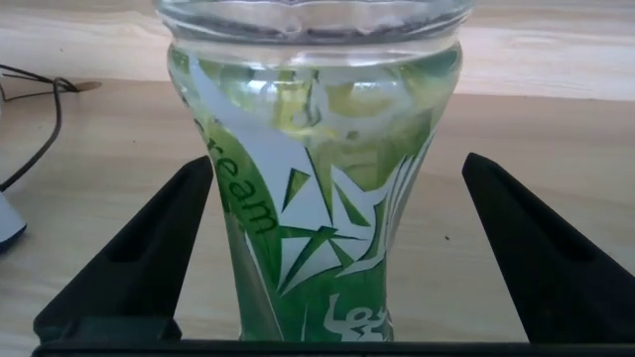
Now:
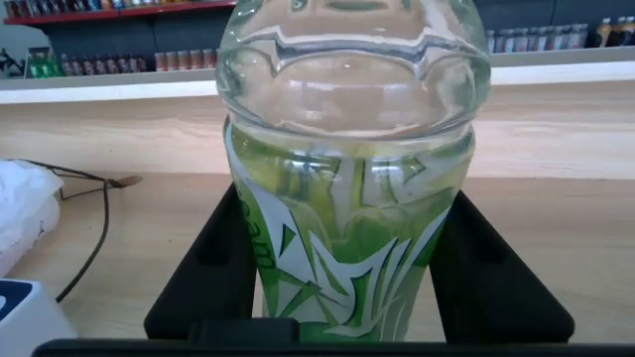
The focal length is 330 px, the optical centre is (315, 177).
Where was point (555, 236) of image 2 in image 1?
[544, 147]
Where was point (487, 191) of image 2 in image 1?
[481, 108]
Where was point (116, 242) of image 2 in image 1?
[72, 141]
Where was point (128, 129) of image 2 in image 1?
[81, 24]
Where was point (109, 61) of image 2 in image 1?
out of view
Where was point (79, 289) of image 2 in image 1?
[28, 183]
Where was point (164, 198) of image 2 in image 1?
[127, 103]
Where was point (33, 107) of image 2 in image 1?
out of view
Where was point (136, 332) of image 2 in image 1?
[96, 223]
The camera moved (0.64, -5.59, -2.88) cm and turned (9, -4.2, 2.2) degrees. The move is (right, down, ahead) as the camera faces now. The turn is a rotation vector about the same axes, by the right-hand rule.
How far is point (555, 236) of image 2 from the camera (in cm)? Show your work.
Match in image 1: (544, 147)
Lens distortion: small
Without the rotation = (544, 147) rotated by (-9, 4.2, -2.2) degrees = (580, 189)
Shift in y = 189 - 236 = -47 px
Pixels from centre = 189 - 177 = 12 px
Depth = (focal length × move down - pixels from centre × move ahead) / shift = (330 × (-5.59) - 12 × (-2.88)) / (-47) = (-1844.7 - (-34.56)) / (-47) = -1810.14 / (-47) = 38.5 cm
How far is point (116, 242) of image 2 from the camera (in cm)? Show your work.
Match in image 1: (72, 141)
Lens distortion: small
Without the rotation = (72, 141) rotated by (-9, 4.2, -2.2) degrees = (108, 202)
Shift in y = 202 - 242 = -40 px
Pixels from centre = 202 - 177 = 25 px
Depth = (focal length × move down - pixels from centre × move ahead) / shift = (330 × (-5.59) - 25 × (-2.88)) / (-40) = (-1844.7 - (-72)) / (-40) = -1772.7 / (-40) = 44.3 cm
